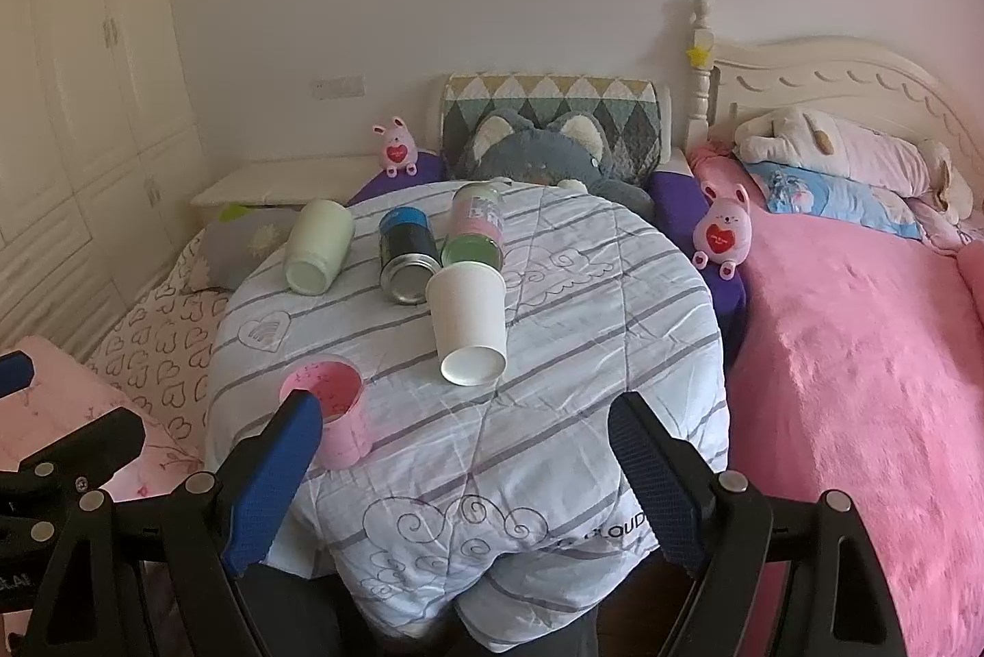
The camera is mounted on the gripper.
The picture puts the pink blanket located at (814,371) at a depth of 47 centimeters.
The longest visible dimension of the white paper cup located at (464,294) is 10 centimeters.
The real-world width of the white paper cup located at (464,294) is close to 6 centimeters.
